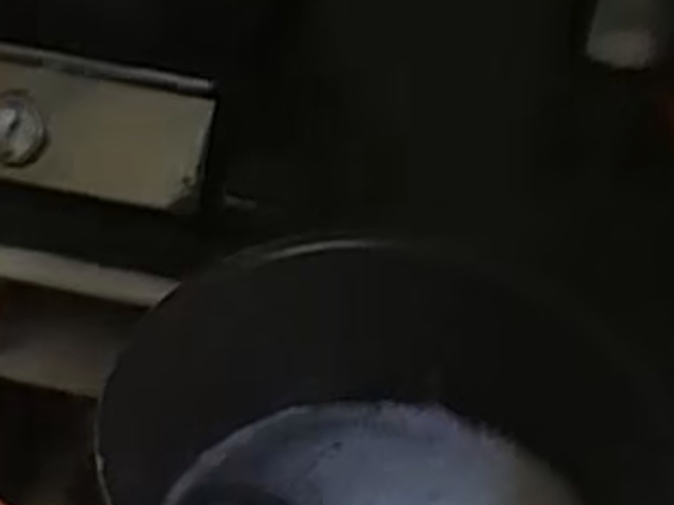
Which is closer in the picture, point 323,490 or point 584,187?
point 323,490

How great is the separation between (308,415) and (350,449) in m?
0.03

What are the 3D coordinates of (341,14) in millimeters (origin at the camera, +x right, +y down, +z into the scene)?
(3, -182, 982)

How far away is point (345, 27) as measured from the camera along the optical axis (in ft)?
3.25

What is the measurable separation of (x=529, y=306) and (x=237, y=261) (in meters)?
0.14

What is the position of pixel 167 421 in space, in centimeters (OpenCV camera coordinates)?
(-7.4, 7.4, 54.6)

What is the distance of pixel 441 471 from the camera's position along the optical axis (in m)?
0.63

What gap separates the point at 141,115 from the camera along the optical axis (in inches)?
36.52

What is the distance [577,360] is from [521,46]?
16.01 inches

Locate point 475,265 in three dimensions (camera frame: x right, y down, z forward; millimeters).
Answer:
(64, 6, 590)

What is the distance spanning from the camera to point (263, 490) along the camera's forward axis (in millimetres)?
623

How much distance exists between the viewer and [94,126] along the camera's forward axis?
935 mm

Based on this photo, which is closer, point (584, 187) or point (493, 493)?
point (493, 493)

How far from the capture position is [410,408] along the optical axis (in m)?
0.65

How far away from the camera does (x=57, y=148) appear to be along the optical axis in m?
0.94

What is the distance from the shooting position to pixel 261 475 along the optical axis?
2.059ft

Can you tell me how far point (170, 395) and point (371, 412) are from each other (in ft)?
0.49

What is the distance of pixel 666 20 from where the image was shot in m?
0.89

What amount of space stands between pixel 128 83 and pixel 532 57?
11.72 inches

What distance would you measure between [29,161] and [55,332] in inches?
9.78
